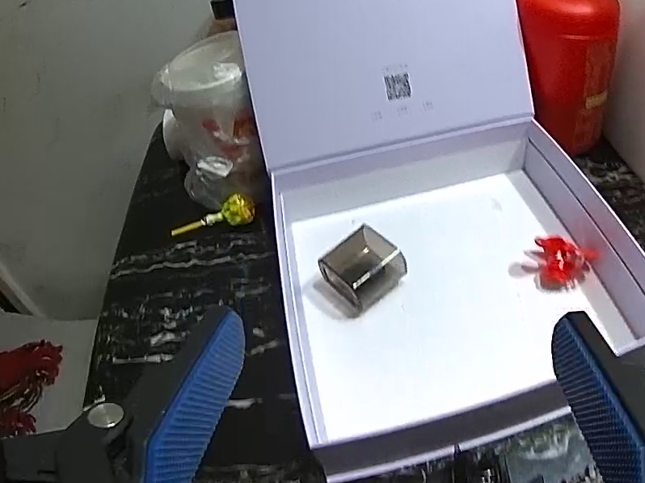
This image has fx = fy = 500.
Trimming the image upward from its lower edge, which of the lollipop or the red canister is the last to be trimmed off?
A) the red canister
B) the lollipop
A
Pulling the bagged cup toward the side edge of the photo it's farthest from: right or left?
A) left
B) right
B
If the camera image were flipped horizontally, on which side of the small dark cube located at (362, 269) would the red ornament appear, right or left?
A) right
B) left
B
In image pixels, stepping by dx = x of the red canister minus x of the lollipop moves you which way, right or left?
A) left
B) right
B
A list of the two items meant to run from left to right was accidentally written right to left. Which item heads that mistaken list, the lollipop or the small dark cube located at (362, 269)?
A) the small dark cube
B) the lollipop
A
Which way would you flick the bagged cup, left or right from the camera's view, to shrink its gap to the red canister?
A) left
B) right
B
